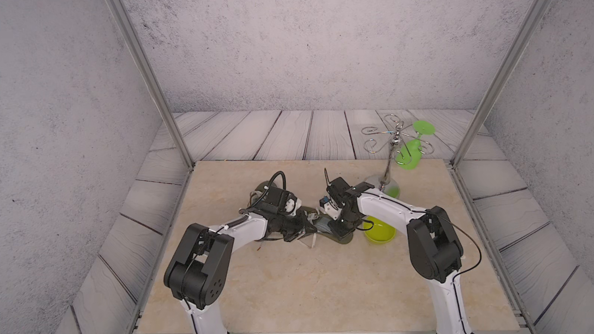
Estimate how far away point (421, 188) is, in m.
1.149
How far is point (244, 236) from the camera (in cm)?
61.5
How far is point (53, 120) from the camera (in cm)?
59.7
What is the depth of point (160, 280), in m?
0.907
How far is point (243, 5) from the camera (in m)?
0.814
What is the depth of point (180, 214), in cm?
107.2
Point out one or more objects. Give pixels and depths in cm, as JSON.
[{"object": "green plastic wine glass", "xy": [406, 159], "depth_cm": 103.4}]
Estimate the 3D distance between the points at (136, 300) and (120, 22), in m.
0.843
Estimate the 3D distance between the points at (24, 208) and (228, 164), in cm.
74.1
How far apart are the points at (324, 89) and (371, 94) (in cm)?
17.6
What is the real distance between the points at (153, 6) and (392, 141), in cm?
81.8
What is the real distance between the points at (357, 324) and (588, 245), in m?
0.613
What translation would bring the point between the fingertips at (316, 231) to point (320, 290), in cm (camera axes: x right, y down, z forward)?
1.0, 17.8, -4.4
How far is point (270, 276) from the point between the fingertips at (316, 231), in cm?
20.9
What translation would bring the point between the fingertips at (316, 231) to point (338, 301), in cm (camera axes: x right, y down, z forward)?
6.4, 20.3, -6.7
